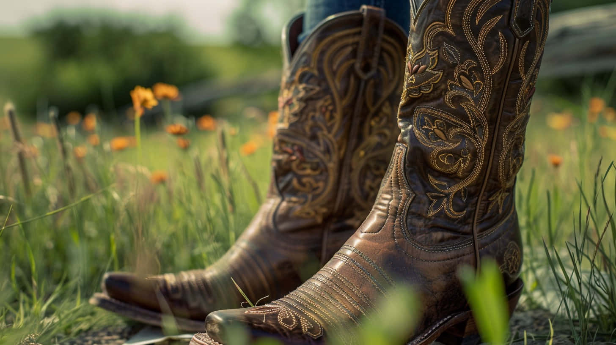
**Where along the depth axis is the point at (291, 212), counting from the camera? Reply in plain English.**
The camera is 77.3 cm from the point at (291, 212).

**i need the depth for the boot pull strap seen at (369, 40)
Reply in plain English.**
It's roughly 74.8 cm from the lens.

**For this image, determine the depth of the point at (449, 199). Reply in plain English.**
Roughly 63.7 cm.

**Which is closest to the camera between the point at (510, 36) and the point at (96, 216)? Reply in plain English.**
the point at (510, 36)

